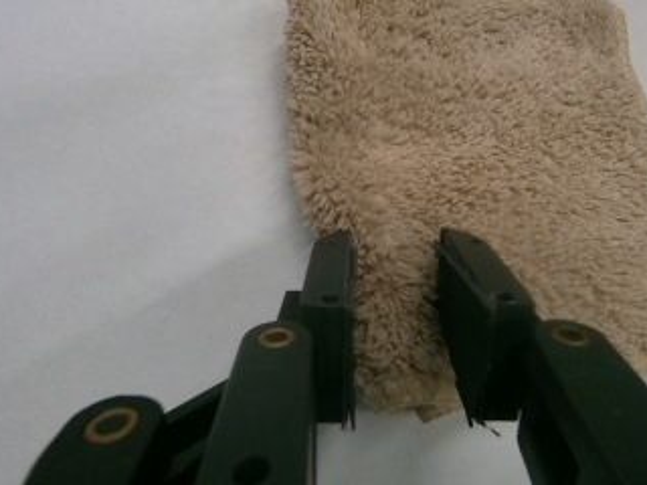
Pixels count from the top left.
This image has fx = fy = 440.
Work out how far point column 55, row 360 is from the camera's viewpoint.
Somewhere near 9.7 centimeters.

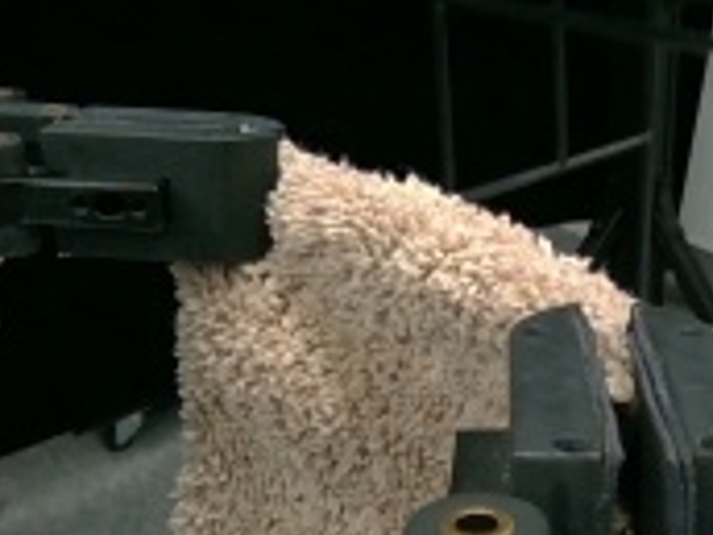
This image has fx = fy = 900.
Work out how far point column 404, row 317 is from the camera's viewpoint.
Somewhere near 14.7 centimeters.

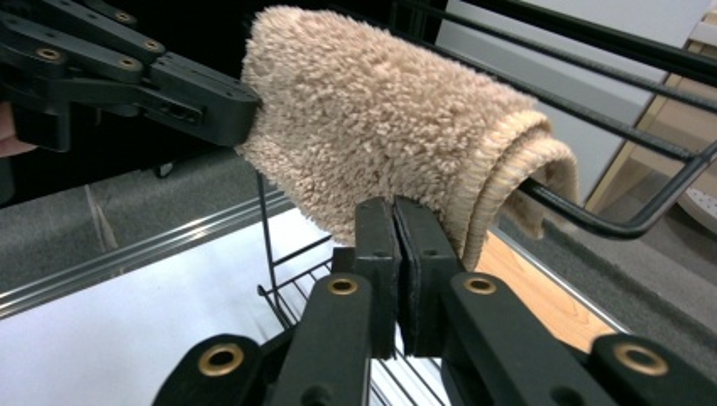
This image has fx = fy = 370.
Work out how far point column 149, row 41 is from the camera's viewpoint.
Somewhere near 15.4 centimeters.

